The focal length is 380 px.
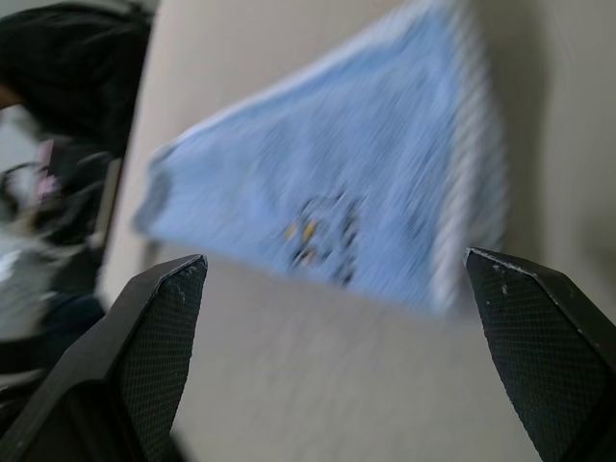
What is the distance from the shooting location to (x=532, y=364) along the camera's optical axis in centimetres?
7.3

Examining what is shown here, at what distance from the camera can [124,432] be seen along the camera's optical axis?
0.192ft

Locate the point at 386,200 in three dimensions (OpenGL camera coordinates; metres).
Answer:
(0.029, 0.010, -0.131)

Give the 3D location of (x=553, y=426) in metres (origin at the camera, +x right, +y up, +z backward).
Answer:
(0.045, -0.035, -0.067)

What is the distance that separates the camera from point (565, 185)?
0.101 m

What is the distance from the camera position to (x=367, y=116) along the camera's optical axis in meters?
0.149

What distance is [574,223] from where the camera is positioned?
0.099 m

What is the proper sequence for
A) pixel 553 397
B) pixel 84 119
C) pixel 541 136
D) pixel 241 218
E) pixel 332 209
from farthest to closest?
1. pixel 84 119
2. pixel 241 218
3. pixel 332 209
4. pixel 541 136
5. pixel 553 397

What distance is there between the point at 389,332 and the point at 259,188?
0.111 meters

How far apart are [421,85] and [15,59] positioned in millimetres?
1016

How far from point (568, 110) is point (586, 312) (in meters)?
0.065

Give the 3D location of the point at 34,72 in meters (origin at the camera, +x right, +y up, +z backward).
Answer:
(-0.602, 0.355, -0.838)

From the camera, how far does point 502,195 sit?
111 mm

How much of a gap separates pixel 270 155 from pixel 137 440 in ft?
0.546

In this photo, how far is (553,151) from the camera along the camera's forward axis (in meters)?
0.104

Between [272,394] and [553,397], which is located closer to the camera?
[553,397]

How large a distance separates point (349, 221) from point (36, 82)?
39.08 inches

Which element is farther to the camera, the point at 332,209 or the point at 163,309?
the point at 332,209

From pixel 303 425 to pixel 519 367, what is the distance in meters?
0.129

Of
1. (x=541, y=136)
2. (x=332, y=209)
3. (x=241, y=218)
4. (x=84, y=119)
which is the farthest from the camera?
(x=84, y=119)

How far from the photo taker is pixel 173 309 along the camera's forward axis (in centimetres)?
7.9

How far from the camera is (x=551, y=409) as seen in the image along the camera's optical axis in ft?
0.222

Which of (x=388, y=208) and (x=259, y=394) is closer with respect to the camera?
(x=388, y=208)
